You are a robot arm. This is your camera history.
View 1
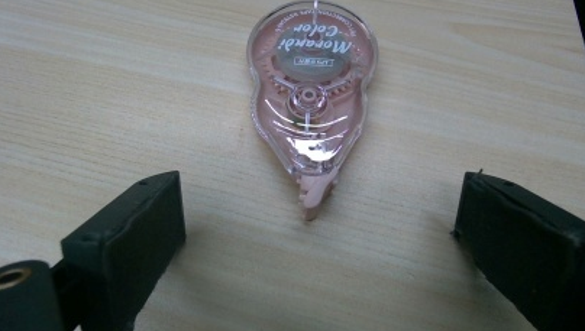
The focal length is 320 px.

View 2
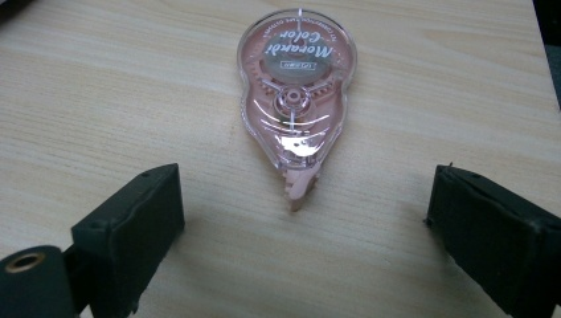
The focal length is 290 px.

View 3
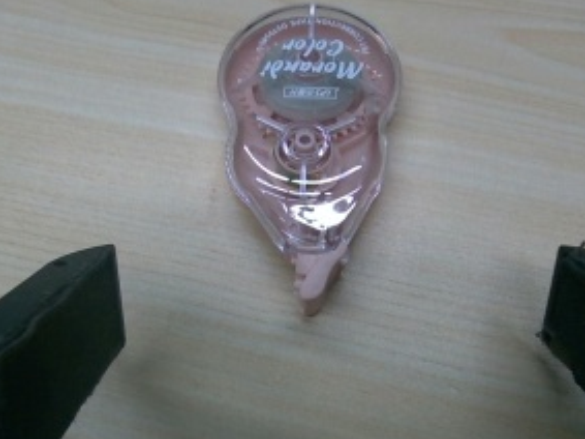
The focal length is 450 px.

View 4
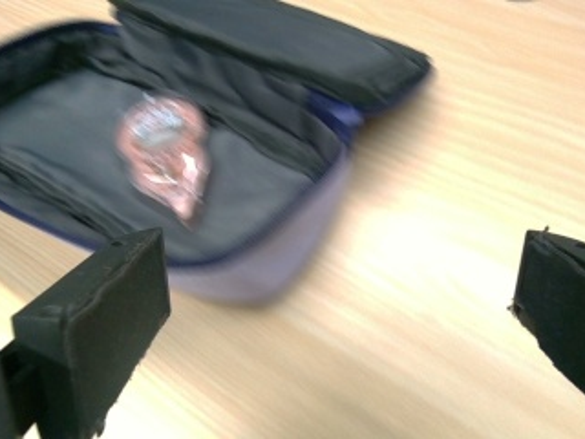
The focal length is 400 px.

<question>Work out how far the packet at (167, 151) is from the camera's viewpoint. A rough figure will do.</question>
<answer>Roughly 23 cm.</answer>
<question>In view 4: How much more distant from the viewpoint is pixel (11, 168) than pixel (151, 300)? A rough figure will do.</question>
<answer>Roughly 13 cm.</answer>
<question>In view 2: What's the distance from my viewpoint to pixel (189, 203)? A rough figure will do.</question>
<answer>Roughly 10 cm.</answer>
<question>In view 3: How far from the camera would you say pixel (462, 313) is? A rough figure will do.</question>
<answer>Roughly 10 cm.</answer>
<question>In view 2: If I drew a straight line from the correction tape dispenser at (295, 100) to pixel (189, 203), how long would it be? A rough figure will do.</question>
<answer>Roughly 5 cm.</answer>
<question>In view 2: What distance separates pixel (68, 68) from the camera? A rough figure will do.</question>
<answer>Roughly 14 cm.</answer>
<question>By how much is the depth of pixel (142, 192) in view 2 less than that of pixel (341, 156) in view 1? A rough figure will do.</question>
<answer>3 cm.</answer>
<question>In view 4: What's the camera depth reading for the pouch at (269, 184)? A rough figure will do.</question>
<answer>Roughly 22 cm.</answer>
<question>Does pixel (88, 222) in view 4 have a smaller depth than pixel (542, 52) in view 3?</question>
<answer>No.</answer>
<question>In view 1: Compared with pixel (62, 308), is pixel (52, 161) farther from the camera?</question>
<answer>Yes.</answer>
